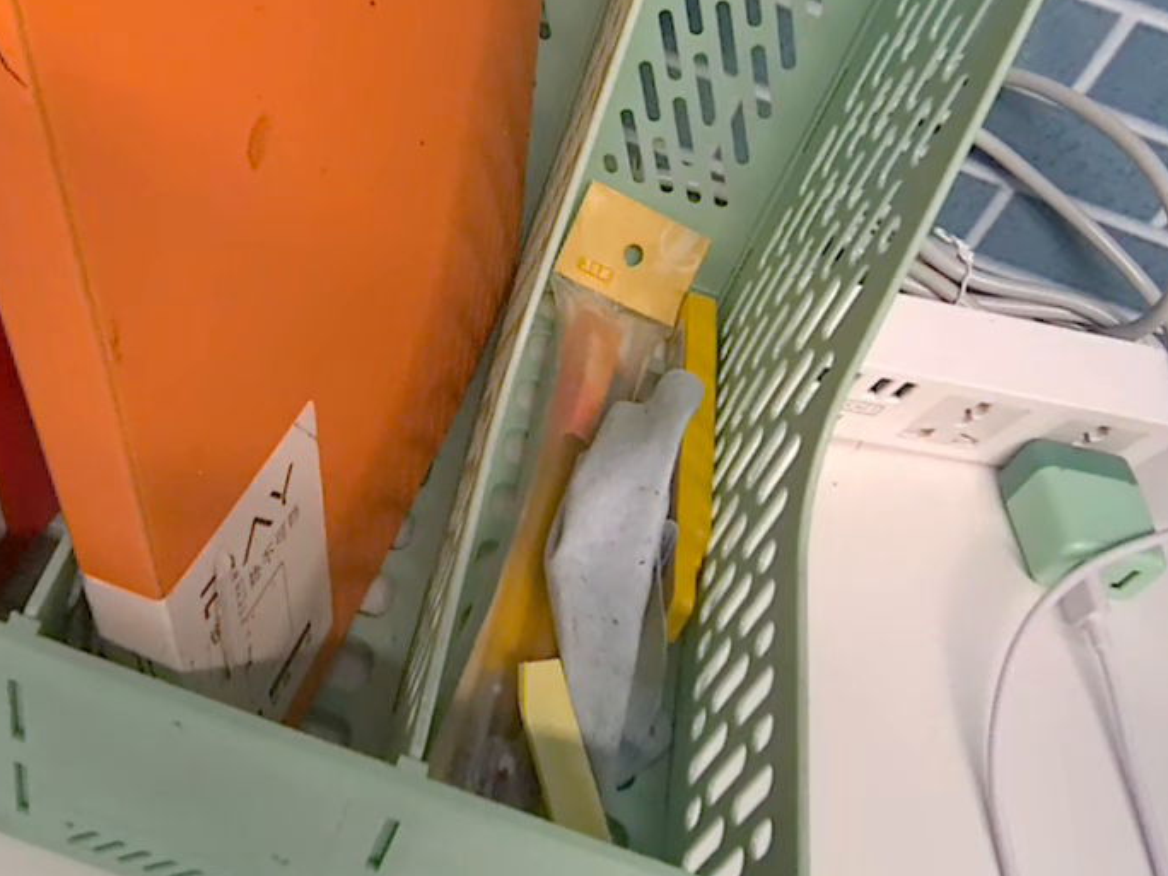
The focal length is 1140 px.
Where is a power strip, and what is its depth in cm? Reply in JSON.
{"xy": [979, 383], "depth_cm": 40.3}
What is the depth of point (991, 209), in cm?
50.8
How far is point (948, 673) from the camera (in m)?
0.380
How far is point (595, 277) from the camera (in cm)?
43.7
